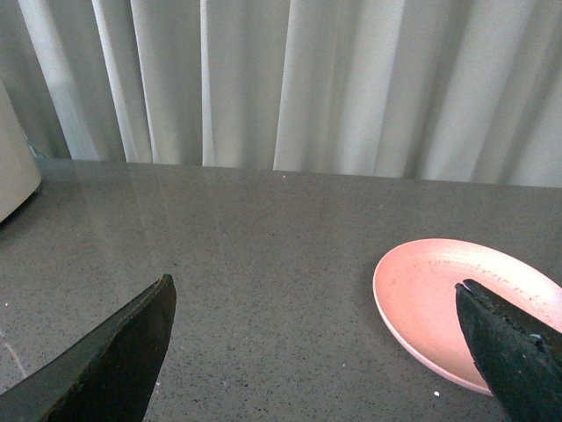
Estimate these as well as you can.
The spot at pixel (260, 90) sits 26.5 inches from the camera.
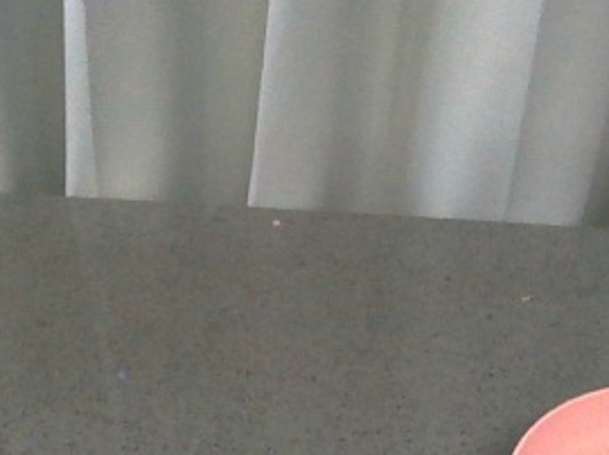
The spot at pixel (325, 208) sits 29.7 inches from the camera.
